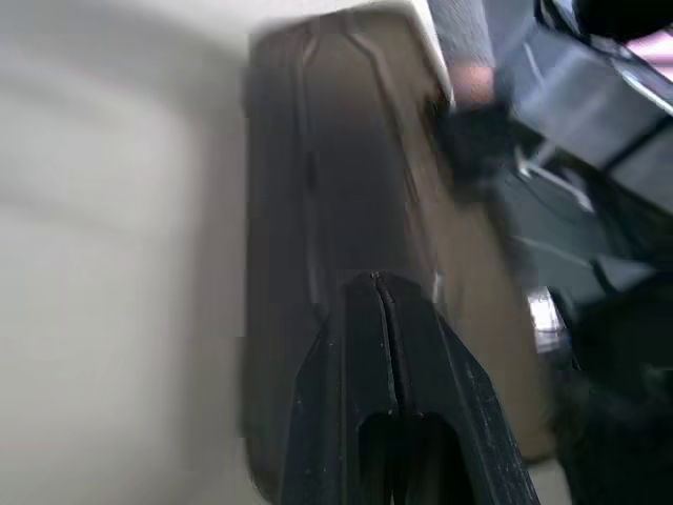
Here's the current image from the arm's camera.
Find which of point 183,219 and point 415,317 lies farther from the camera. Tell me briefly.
Point 183,219 lies farther out.
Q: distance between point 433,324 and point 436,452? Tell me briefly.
approx 0.8 in
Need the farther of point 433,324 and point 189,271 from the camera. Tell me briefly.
Point 189,271 is further.
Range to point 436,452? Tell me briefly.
Its depth is about 2.3 in.
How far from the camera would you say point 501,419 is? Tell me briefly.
Its depth is about 2.4 in.
